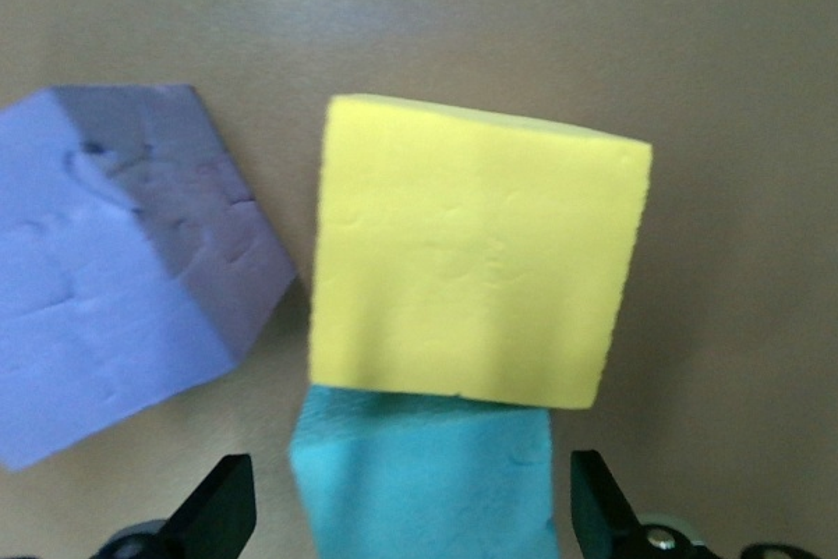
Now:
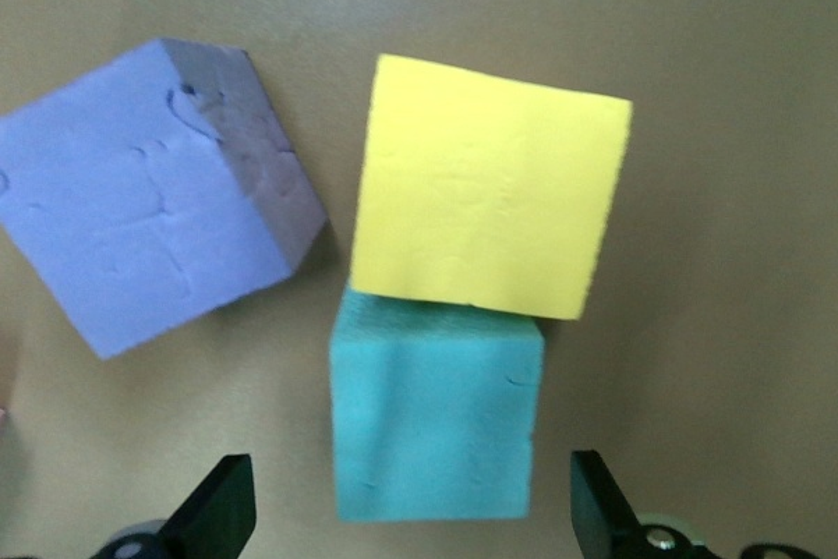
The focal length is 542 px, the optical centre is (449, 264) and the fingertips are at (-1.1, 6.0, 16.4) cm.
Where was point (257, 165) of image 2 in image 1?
[196, 229]
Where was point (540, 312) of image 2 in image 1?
[545, 403]
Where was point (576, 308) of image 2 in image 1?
[590, 397]
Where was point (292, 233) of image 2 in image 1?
[241, 309]
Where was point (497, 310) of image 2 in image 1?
[492, 400]
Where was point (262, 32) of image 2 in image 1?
[211, 63]
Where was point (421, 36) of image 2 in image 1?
[397, 62]
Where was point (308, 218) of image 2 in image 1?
[268, 282]
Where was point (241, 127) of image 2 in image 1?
[176, 184]
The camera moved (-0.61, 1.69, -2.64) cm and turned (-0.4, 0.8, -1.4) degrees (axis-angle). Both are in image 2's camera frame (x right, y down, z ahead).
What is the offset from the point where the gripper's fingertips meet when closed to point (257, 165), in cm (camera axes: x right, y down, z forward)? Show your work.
Same point in image 1: (196, 229)
Lens distortion: small
Without the rotation = (196, 229) rotated by (0.4, -0.8, 1.4) degrees = (188, 219)
Disparity in x = 188 - 257 = -69 px
Pixels from centre = 188 - 449 = -261 px
Depth = (focal length * move right - pixels from centre * move ahead) / disparity = (542 * (-0.61) - (-261) * (-2.64)) / (-69) = (-330.62 - 689.04) / (-69) = -1019.66 / (-69) = 14.8 cm
Right of the camera = (x - centre x) * depth / focal length = (257 - 449) * 14.8 / 542 = -5.2 cm
Down from the camera = (y - centre y) * depth / focal length = (165 - 264) * 14.8 / 542 = -2.7 cm
From the fingertips = (right, down, depth) - fingertips = (-5.2, -2.7, 14.8) - (-1.1, 6.0, 16.4) = (-4.1, -8.7, -1.6) cm
Between the fingers? no
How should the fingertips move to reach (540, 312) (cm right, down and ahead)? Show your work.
Same point in image 1: (545, 403)
Lens distortion: small
Without the rotation = (545, 403) rotated by (0.4, -0.8, 1.4) degrees = (534, 401)
Disparity in y = 401 - 312 = 89 px
Pixels from centre = 401 - 264 = 137 px
Depth = (focal length * move down - pixels from centre * move ahead) / disparity = (542 * 1.69 - 137 * (-2.64)) / 89 = (915.98 - (-361.68)) / 89 = 1277.66 / 89 = 14.4 cm
Right of the camera = (x - centre x) * depth / focal length = (540 - 449) * 14.4 / 542 = 2.4 cm
Down from the camera = (y - centre y) * depth / focal length = (312 - 264) * 14.4 / 542 = 1.3 cm
From the fingertips = (right, down, depth) - fingertips = (2.4, 1.3, 14.4) - (-1.1, 6.0, 16.4) = (3.5, -4.7, -2.0) cm
Between the fingers? no
